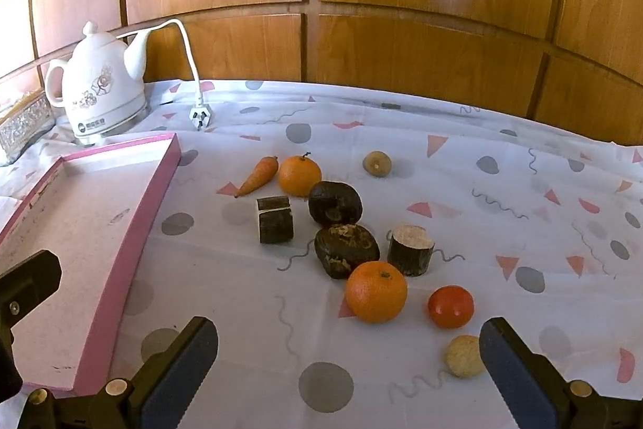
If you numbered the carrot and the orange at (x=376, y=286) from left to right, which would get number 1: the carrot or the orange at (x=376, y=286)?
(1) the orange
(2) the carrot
(2)
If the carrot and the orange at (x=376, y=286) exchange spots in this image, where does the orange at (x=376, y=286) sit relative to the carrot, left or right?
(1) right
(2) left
(2)
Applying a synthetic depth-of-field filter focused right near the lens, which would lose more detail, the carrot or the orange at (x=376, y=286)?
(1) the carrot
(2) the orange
(1)
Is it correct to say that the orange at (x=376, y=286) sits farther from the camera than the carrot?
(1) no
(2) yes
(1)
